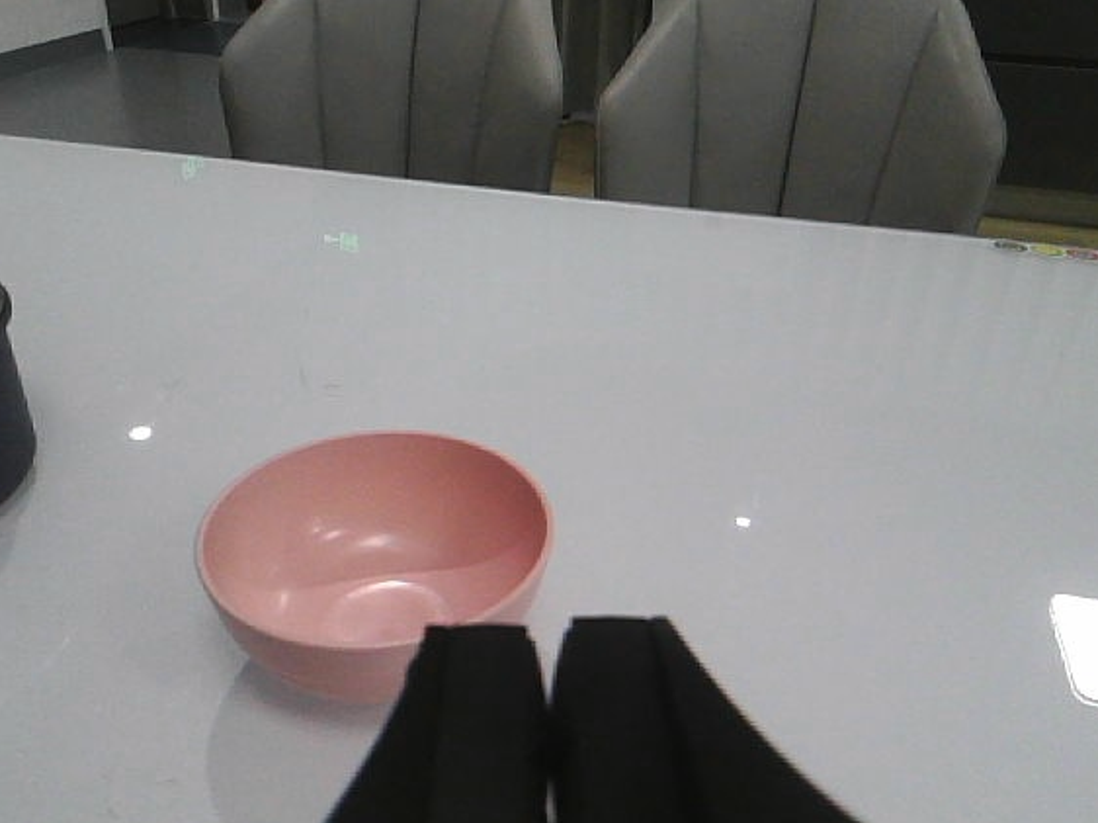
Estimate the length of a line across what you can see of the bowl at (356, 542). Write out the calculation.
Actual span ~ 13.3 cm
Edges: (235, 636), (516, 466)
Span in the image = sqrt((516 - 235)**2 + (636 - 466)**2) = 328 px
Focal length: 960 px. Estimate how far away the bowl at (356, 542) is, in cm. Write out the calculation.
Depth = focal length * actual span / span in the image = 960 * 13.3 / 328 = 38.9 cm
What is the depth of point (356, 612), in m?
0.396
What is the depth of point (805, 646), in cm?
40.1
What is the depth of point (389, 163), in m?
1.384
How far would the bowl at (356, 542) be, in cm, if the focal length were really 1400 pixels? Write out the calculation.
Depth = focal length * actual span / span in the image = 1400 * 13.3 / 328 = 56.8 cm
